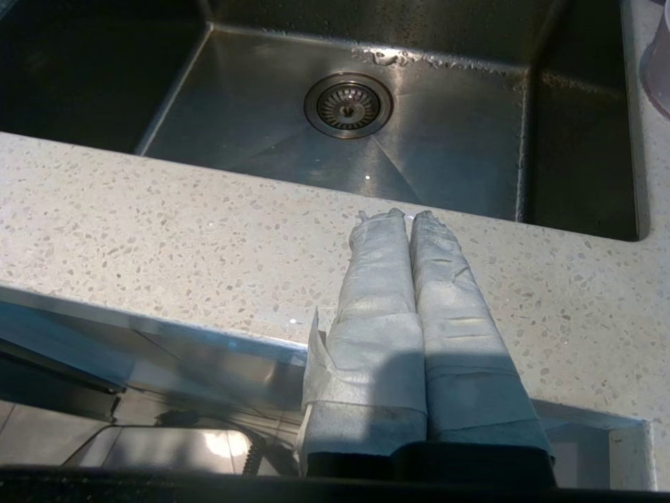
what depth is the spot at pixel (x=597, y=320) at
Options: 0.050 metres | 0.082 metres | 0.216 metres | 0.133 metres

0.216 metres

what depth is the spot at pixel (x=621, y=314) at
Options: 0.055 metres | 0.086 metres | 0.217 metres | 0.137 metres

0.217 metres

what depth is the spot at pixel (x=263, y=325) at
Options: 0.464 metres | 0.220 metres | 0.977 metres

0.220 metres

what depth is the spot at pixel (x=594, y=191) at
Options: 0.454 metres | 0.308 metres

0.308 metres

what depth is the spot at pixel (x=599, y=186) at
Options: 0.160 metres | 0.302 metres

0.302 metres

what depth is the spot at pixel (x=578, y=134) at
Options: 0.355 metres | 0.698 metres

0.355 metres

